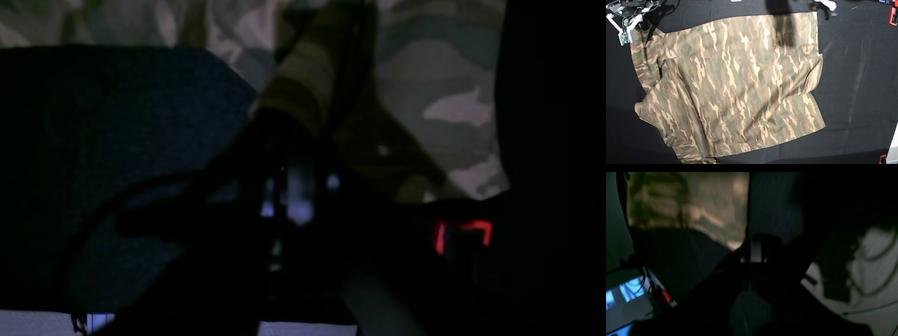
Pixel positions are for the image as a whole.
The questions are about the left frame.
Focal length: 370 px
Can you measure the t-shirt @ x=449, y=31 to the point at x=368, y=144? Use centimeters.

6.3 cm

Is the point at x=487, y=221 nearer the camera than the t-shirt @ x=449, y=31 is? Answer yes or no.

No

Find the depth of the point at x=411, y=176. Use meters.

0.173 m

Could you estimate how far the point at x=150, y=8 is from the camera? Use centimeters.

15.1 cm

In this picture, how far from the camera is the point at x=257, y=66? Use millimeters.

158 mm

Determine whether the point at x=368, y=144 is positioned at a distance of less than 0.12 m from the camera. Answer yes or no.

No

